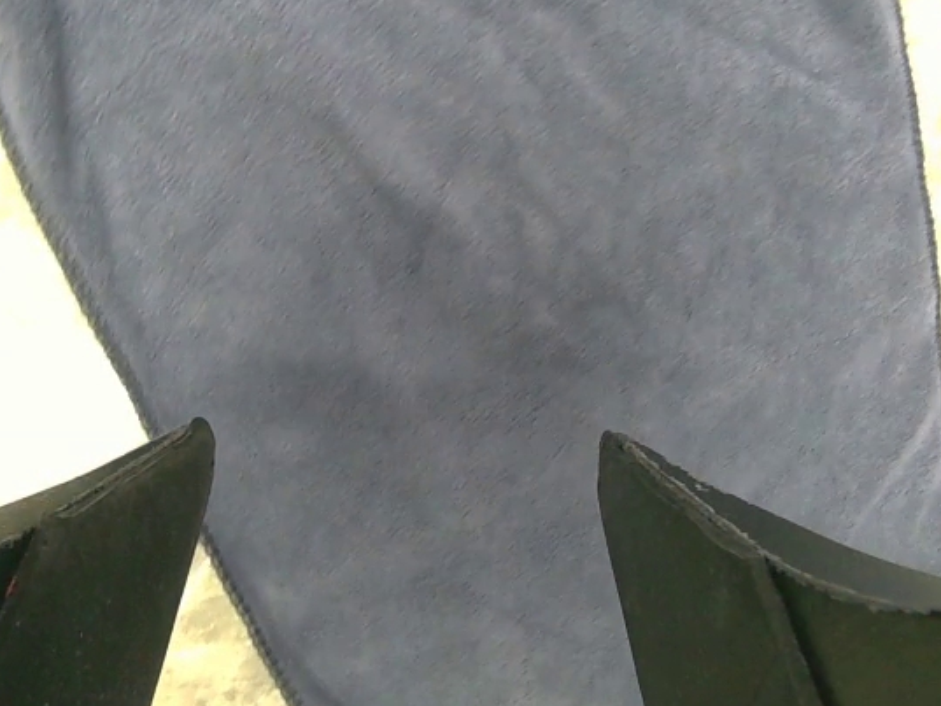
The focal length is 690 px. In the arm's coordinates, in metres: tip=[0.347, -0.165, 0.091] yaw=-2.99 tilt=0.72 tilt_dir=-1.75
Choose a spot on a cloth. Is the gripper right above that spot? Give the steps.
Cloth: at (426, 212)
Spot straight below the gripper: (348, 368)
Gap right in the image: about 0.025 m
Gap up in the image: about 0.050 m
Image right, in the arm's axes = (cos(yaw), sin(yaw)) = (cos(-2.99), sin(-2.99)) = (-0.989, -0.151)
Image up, in the arm's axes = (-sin(yaw), cos(yaw)) = (0.151, -0.989)
Move = gap right * image right + gap up * image up = 0.025 * (-0.989, -0.151) + 0.050 * (0.151, -0.989) = (-0.017, -0.053) m
Goal = tip + move = (0.347, -0.165) + (-0.017, -0.053) = (0.330, -0.218) m
Distance to move = sqrt((-0.017)^2 + (-0.053)^2) = 0.056 m
Lined up (within 0.02 m)? 0.056 >= 0.02, so no
